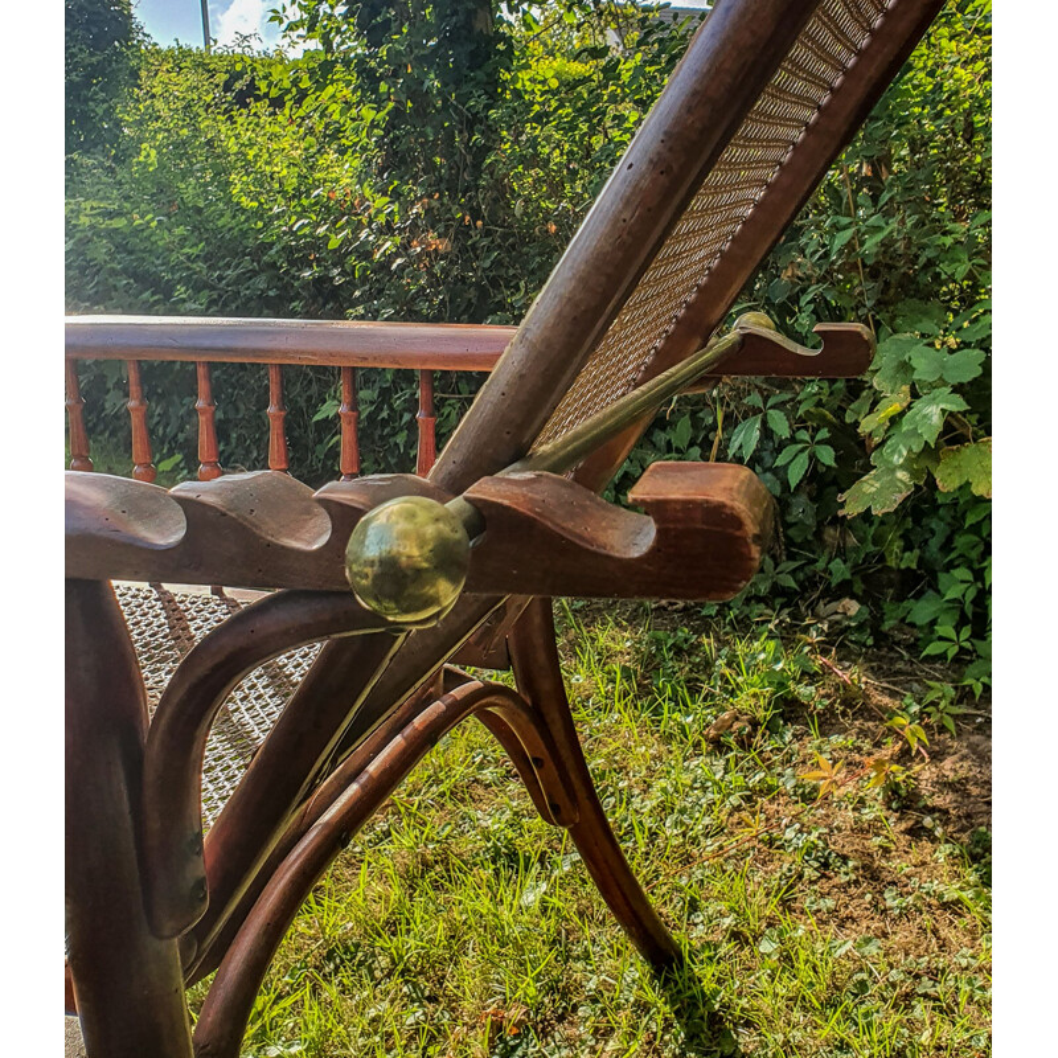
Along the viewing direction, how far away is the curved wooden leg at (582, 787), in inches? I'd estimate 50.5 in.
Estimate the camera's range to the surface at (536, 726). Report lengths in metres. I'd estimate 1.240 m.
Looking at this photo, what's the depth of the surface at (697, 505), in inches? Roughly 25.9 in from the viewpoint.
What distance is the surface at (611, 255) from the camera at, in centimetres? Somewhere near 70.1 cm.
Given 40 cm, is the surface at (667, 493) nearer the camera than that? no
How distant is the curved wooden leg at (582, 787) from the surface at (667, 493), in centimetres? roughly 67.0 cm
